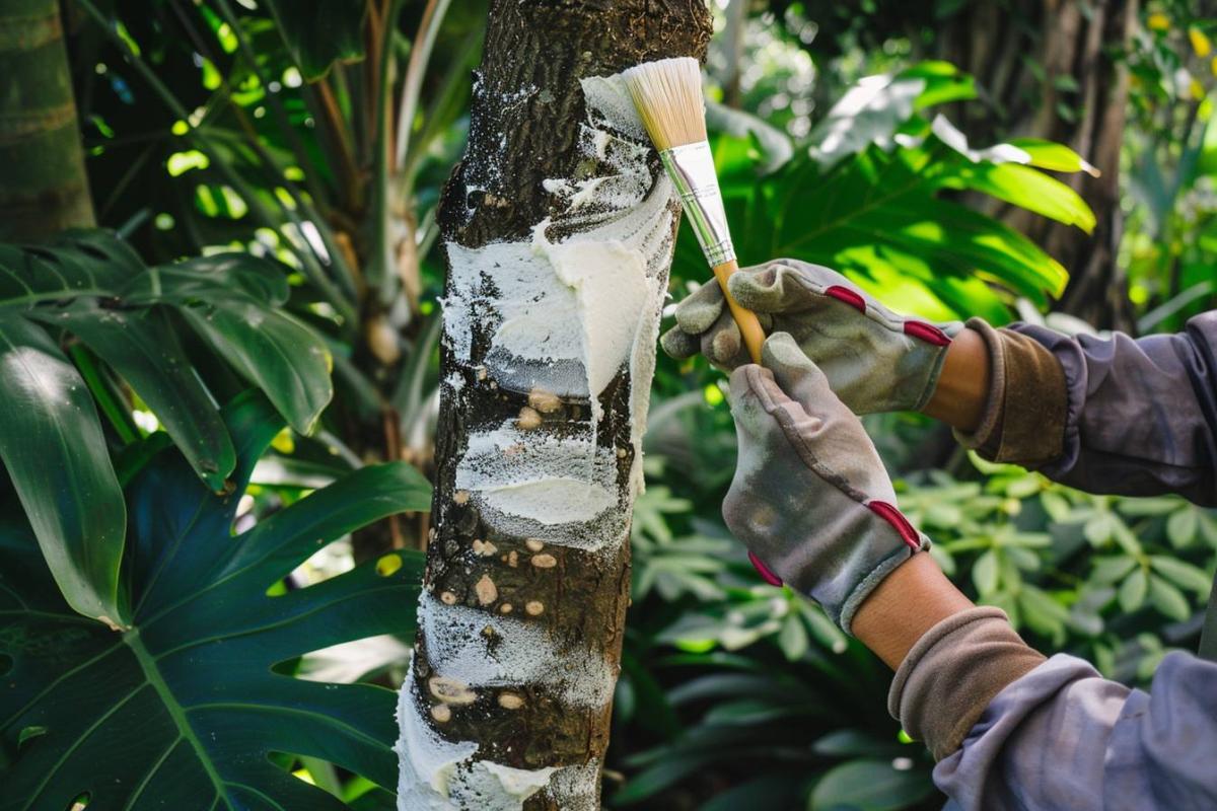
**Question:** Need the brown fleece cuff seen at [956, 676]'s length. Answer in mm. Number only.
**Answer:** 80

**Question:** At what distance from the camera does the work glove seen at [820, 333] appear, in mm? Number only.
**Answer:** 1026

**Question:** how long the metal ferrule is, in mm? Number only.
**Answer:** 70

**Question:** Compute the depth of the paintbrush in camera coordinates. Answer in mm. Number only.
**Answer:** 888

